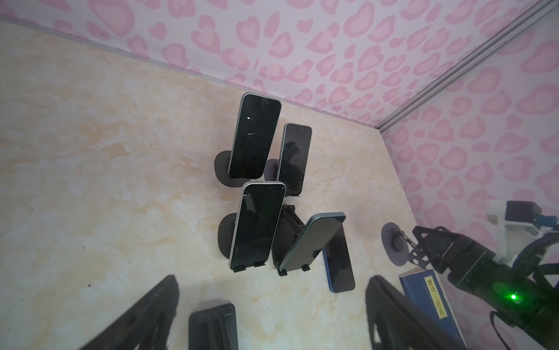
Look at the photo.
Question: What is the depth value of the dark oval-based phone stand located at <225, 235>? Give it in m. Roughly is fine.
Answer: Approximately 0.36 m.

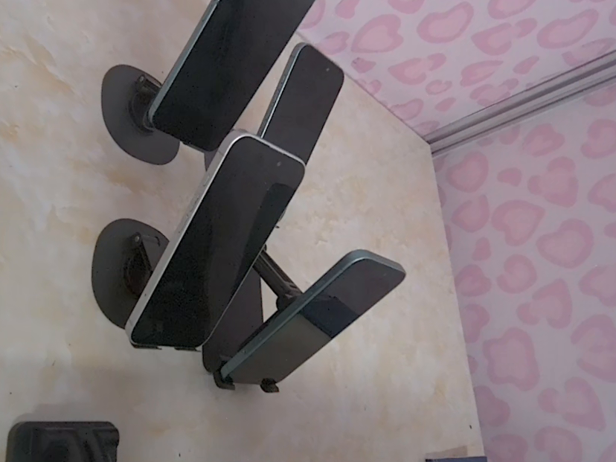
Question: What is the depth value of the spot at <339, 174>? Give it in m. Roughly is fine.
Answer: Approximately 0.67 m.

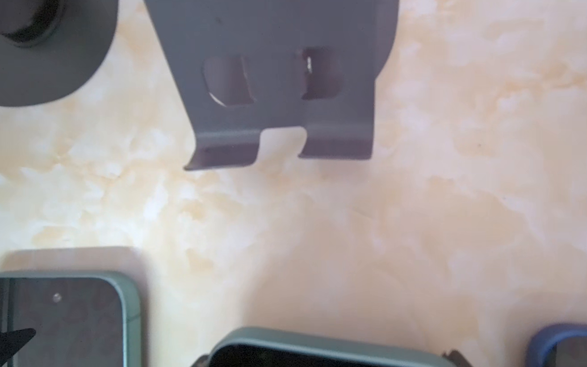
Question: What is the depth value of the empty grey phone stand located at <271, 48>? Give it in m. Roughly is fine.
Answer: Approximately 0.08 m.

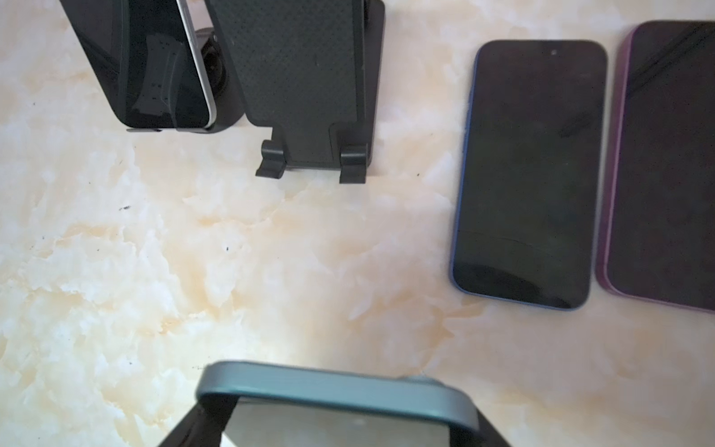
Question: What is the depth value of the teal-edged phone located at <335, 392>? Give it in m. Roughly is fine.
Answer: Approximately 0.07 m.

